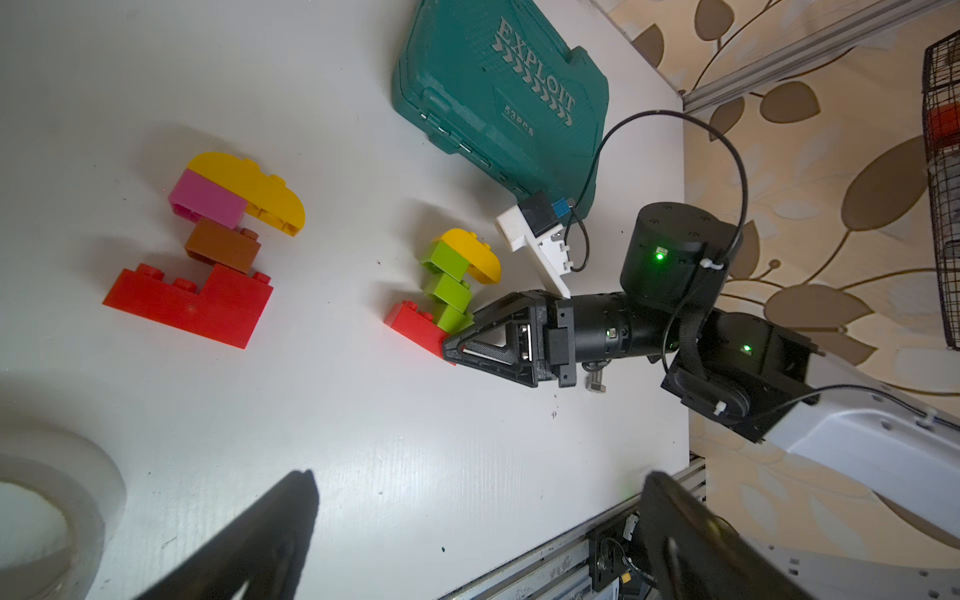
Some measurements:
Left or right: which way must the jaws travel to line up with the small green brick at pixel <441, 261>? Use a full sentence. Compared with the jaws, the small green brick at pixel <441, 261> is off to the left.
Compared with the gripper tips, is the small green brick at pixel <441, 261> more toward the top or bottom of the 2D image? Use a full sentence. The small green brick at pixel <441, 261> is closer to the top edge than the gripper tips.
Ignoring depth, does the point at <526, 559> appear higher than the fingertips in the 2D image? No.
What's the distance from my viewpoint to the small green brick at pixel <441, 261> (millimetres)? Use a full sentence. The scene depth at the small green brick at pixel <441, 261> is 278 millimeters.
